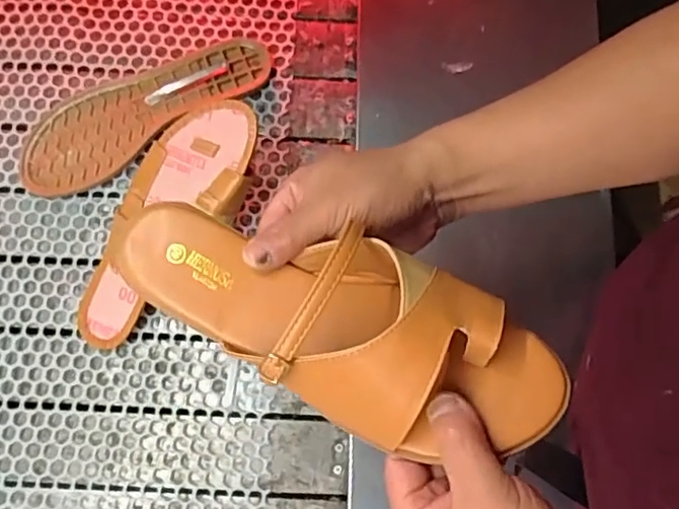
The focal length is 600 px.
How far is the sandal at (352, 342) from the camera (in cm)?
30.9
